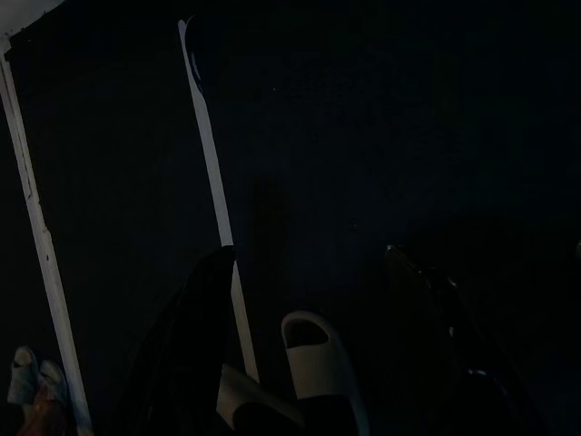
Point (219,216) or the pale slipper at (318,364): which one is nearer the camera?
The closer one is the pale slipper at (318,364).
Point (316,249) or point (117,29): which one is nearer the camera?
The closer one is point (316,249).
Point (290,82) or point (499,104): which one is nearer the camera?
The closer one is point (499,104).
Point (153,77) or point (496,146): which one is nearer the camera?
The closer one is point (496,146).
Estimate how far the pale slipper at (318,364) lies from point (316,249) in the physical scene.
Close to 5.6 in.
